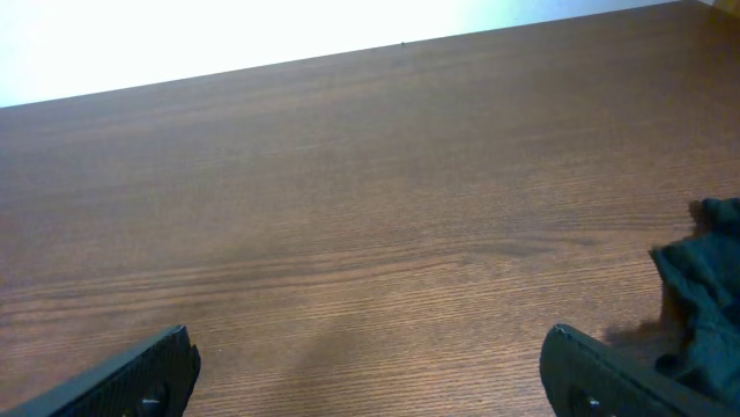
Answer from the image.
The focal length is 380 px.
Is the fingertip distance to the dark garment at 697,262 shorter than 21 cm? Answer yes or no. no
